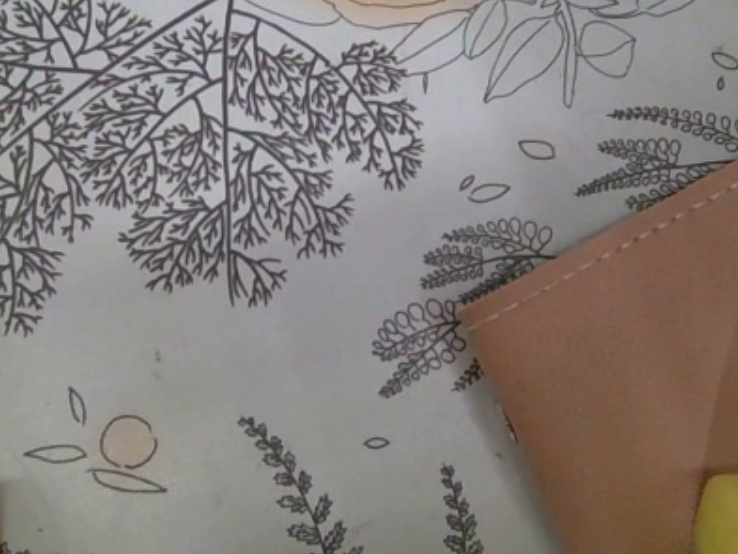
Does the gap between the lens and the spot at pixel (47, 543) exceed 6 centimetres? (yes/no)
Yes

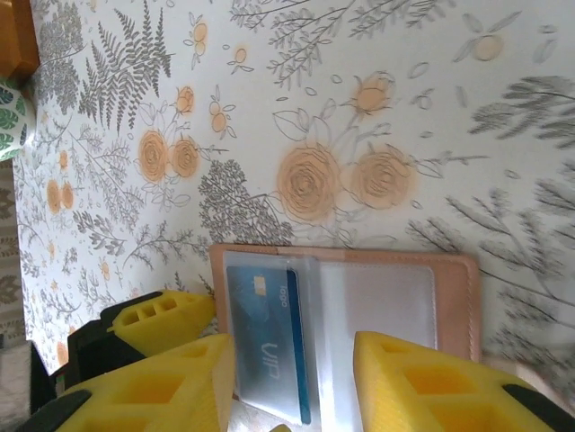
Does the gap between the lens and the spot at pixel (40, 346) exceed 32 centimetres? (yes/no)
Yes

